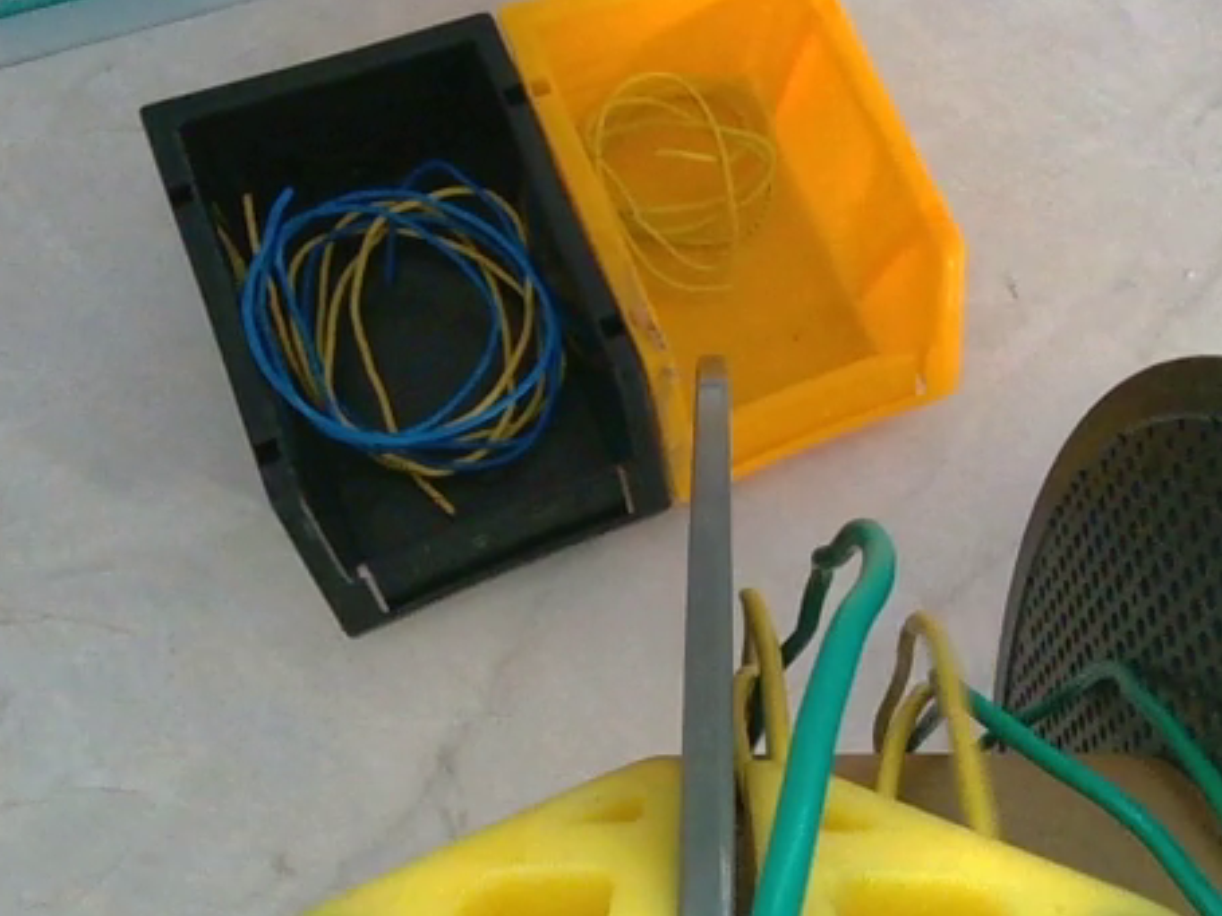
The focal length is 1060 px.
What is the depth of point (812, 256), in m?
0.445
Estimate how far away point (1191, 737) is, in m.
0.131
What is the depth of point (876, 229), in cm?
40.9
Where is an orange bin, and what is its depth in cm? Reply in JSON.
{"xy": [825, 283], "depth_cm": 44.4}
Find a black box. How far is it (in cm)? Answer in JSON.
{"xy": [331, 127], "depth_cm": 36.9}
